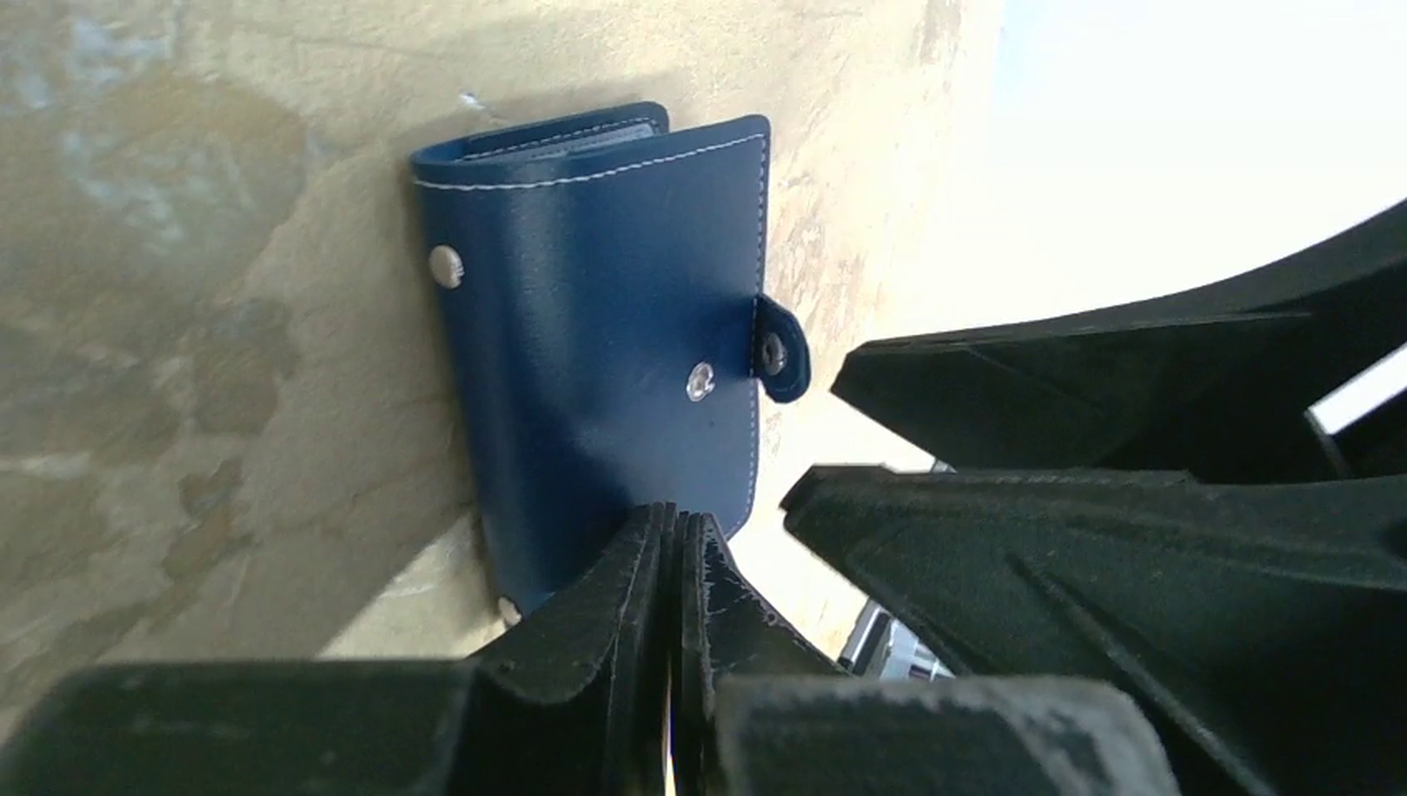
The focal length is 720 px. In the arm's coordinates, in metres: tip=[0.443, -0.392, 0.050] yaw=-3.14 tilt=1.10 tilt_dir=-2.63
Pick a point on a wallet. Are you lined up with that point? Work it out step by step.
Wallet: pixel (593, 211)
Spot straight below the gripper: (547, 476)
Error right in the image ≈ -0.015 m (measured in the arm's xy plane; from this camera angle, the point appears right of the landing spot)
Error up in the image ≈ 0.063 m
Image right, in the arm's axes = (cos(yaw), sin(yaw)) = (cos(-3.14), sin(-3.14)) = (-1.000, -0.002)
Image up, in the arm's axes = (-sin(yaw), cos(yaw)) = (0.002, -1.000)
Move = error right * image right + error up * image up = -0.015 * (-1.000, -0.002) + 0.063 * (0.002, -1.000) = (0.015, -0.063) m
Goal = tip + move = (0.443, -0.392) + (0.015, -0.063) = (0.458, -0.455) m
Length of the move = sqrt(0.015^2 + (-0.063)^2) = 0.065 m
Lined up (within 0.02 m)? 0.065 >= 0.02, so no
